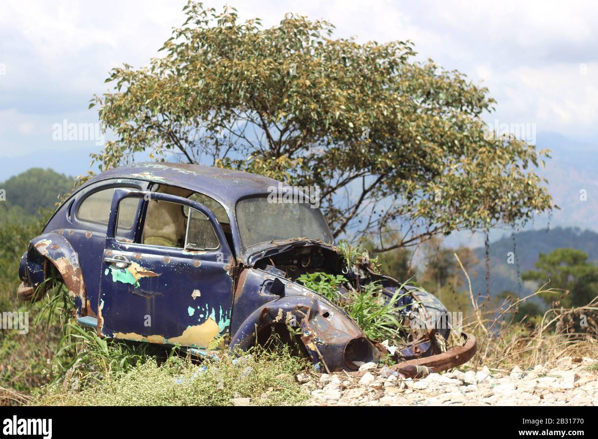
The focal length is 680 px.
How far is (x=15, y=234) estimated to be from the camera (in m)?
18.6

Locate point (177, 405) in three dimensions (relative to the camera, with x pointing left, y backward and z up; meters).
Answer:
(0.88, -4.89, -1.35)

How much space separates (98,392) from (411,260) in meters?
6.46

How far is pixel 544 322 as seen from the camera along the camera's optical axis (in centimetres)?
836

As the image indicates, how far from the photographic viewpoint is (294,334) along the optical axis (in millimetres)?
5709

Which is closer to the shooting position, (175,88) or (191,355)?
(191,355)

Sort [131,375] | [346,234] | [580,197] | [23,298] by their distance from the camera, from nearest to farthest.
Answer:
[131,375], [23,298], [580,197], [346,234]

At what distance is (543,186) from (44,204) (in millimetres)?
56736

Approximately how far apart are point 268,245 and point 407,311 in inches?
62.5

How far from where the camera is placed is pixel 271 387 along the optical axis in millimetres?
5212

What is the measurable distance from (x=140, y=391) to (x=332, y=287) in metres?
2.10

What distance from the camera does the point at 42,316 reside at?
7553mm

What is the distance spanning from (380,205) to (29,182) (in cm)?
6839

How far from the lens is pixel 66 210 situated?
7424mm

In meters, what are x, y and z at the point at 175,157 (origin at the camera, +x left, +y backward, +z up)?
(2.28, -12.40, 1.14)

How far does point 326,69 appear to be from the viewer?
11.8 metres

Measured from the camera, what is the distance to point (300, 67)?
37.3 feet

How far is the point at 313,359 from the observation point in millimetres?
5629

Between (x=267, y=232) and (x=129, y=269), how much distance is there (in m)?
1.38

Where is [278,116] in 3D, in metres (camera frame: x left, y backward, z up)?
(0.35, -11.30, 1.72)
